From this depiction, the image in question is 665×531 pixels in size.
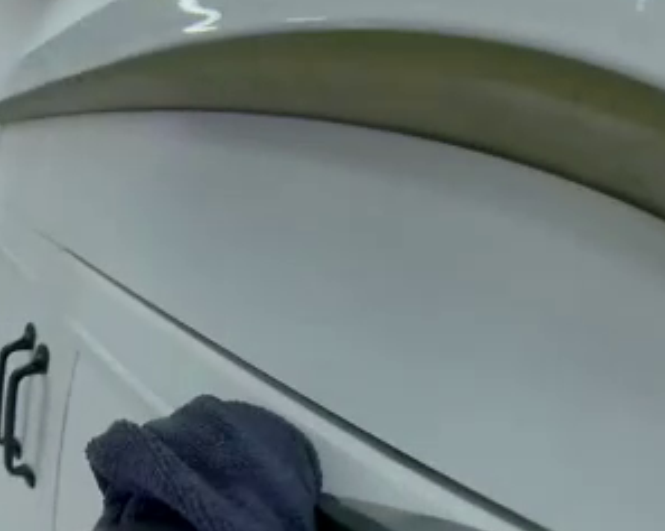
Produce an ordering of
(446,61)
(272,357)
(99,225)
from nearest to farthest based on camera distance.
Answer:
(446,61)
(272,357)
(99,225)

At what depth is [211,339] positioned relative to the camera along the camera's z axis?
12.3cm

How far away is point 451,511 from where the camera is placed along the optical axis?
8.0 centimetres

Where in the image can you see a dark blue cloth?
[247, 525]

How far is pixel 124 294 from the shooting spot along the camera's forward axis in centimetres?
14.9

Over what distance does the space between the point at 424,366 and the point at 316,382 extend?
34mm

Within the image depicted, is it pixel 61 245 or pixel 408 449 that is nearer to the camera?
pixel 408 449

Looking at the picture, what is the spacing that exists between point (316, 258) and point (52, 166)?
25.1cm

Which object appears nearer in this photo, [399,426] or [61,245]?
[399,426]

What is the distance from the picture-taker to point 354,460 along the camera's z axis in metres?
0.093

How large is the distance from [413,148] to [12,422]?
11.30 inches

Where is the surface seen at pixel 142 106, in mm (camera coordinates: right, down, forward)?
(-101, -91, 165)

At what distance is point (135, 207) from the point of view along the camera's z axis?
15.7 cm

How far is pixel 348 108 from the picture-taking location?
0.359 ft

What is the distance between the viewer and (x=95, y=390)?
15.0 centimetres

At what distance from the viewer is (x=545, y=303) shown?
0.273ft

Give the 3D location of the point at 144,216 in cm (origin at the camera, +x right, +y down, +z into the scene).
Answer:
(-9.1, -2.7, 15.3)

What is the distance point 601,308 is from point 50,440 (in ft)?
0.984
